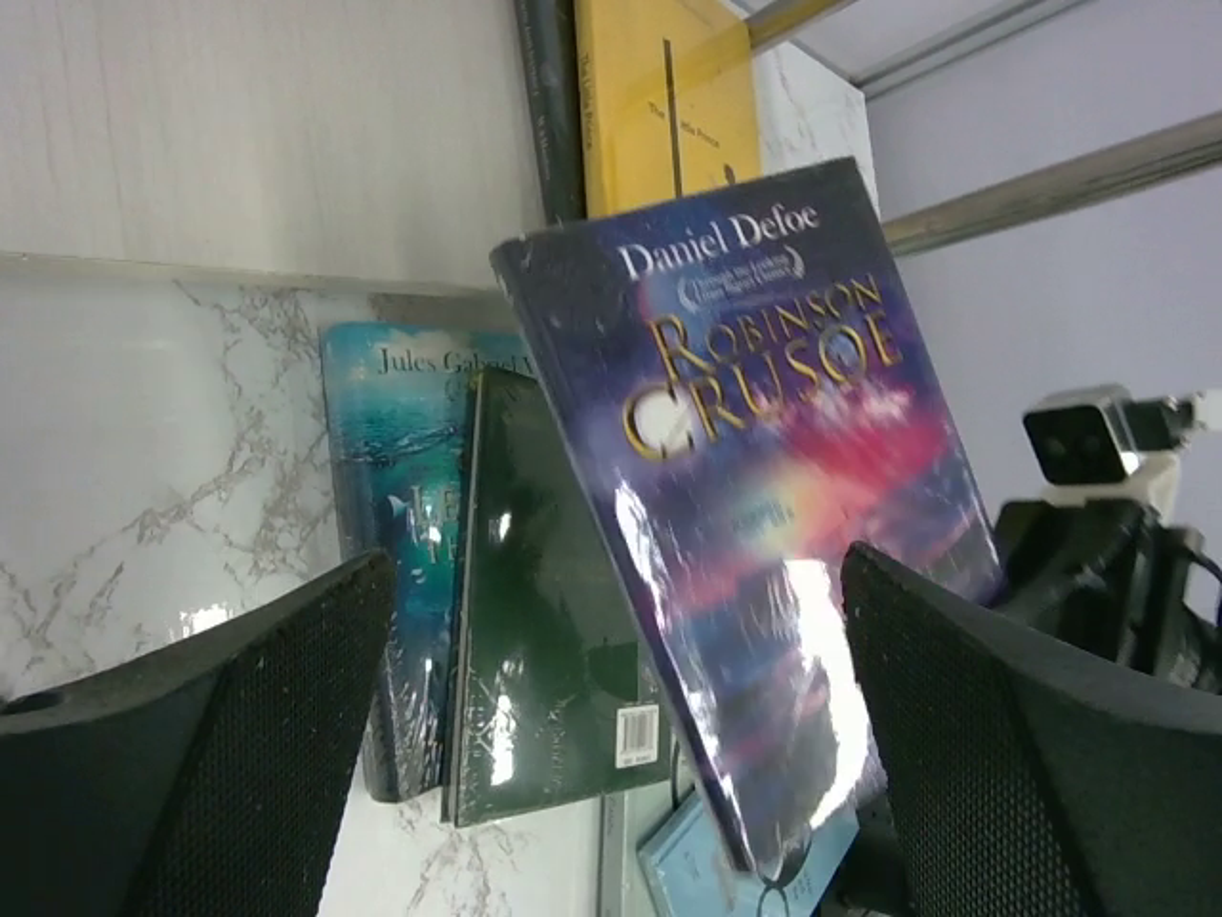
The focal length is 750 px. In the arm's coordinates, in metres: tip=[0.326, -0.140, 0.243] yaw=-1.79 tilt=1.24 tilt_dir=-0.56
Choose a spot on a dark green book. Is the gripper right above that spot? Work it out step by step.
Dark green book: at (558, 725)
Where the gripper would land: (224, 593)
Gap right in the image ≈ 0.154 m
Gap up in the image ≈ -0.062 m
Image right, in the arm's axes = (cos(yaw), sin(yaw)) = (cos(-1.79), sin(-1.79)) = (-0.217, -0.976)
Image up, in the arm's axes = (-sin(yaw), cos(yaw)) = (0.976, -0.217)
Move = gap right * image right + gap up * image up = 0.154 * (-0.217, -0.976) + (-0.062) * (0.976, -0.217) = (-0.094, -0.137) m
New position = tip + move = (0.326, -0.140) + (-0.094, -0.137) = (0.232, -0.277) m
Distance to move = sqrt((-0.094)^2 + (-0.137)^2) = 0.166 m
Lined up (within 0.02 m)? 0.166 >= 0.02, so no
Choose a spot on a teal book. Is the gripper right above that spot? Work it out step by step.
Teal book: at (396, 381)
Where the gripper would land: (224, 593)
Gap right in the image ≈ 0.056 m
Gap up in the image ≈ 0.099 m
Image right, in the arm's axes = (cos(yaw), sin(yaw)) = (cos(-1.79), sin(-1.79)) = (-0.217, -0.976)
Image up, in the arm's axes = (-sin(yaw), cos(yaw)) = (0.976, -0.217)
Move = gap right * image right + gap up * image up = 0.056 * (-0.217, -0.976) + 0.099 * (0.976, -0.217) = (0.084, -0.076) m
New position = tip + move = (0.326, -0.140) + (0.084, -0.076) = (0.410, -0.216) m
Distance to move = sqrt(0.084^2 + (-0.076)^2) = 0.113 m
Lined up (within 0.02 m)? 0.113 >= 0.02, so no
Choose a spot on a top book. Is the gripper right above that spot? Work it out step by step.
Top book: at (736, 371)
Where the gripper would land: (224, 593)
Gap right in the image ≈ 0.096 m
Gap up in the image ≈ 0.072 m
Image right, in the arm's axes = (cos(yaw), sin(yaw)) = (cos(-1.79), sin(-1.79)) = (-0.217, -0.976)
Image up, in the arm's axes = (-sin(yaw), cos(yaw)) = (0.976, -0.217)
Move = gap right * image right + gap up * image up = 0.096 * (-0.217, -0.976) + 0.072 * (0.976, -0.217) = (0.049, -0.109) m
New position = tip + move = (0.326, -0.140) + (0.049, -0.109) = (0.375, -0.249) m
Distance to move = sqrt(0.049^2 + (-0.109)^2) = 0.120 m
Lined up (within 0.02 m)? 0.120 >= 0.02, so no
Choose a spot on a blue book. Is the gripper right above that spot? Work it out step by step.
Blue book: at (694, 879)
Where the gripper would land: (224, 593)
Gap right in the image ≈ 0.276 m
Gap up in the image ≈ -0.164 m
Image right, in the arm's axes = (cos(yaw), sin(yaw)) = (cos(-1.79), sin(-1.79)) = (-0.217, -0.976)
Image up, in the arm's axes = (-sin(yaw), cos(yaw)) = (0.976, -0.217)
Move = gap right * image right + gap up * image up = 0.276 * (-0.217, -0.976) + (-0.164) * (0.976, -0.217) = (-0.220, -0.234) m
New position = tip + move = (0.326, -0.140) + (-0.220, -0.234) = (0.106, -0.374) m
Distance to move = sqrt((-0.220)^2 + (-0.234)^2) = 0.321 m
Lined up (within 0.02 m)? 0.321 >= 0.02, so no
